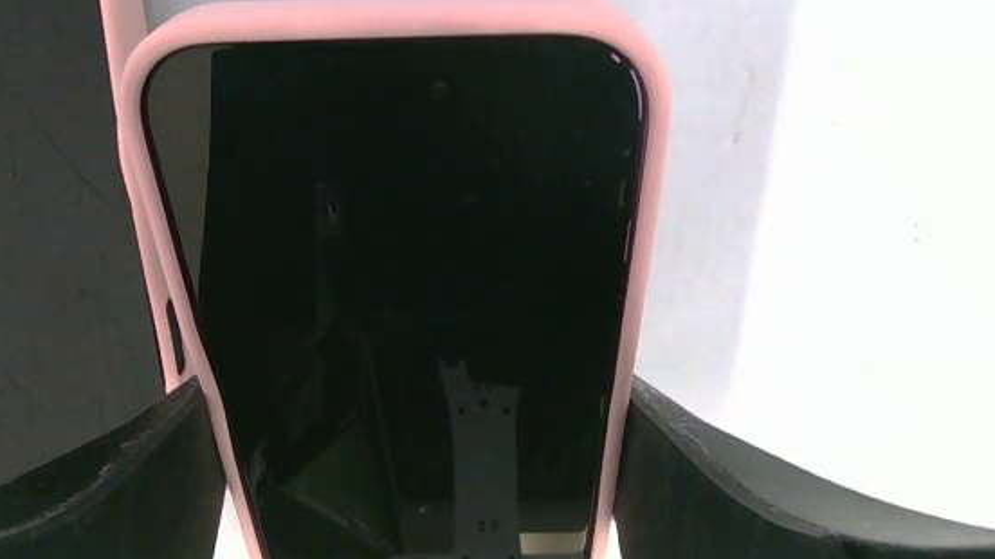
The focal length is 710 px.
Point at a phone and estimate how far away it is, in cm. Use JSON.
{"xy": [397, 197], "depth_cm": 10.1}
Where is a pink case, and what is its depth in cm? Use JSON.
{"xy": [393, 17], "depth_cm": 9.1}
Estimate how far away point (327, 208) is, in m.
0.102
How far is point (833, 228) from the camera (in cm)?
13.3
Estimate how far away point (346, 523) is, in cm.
13.3
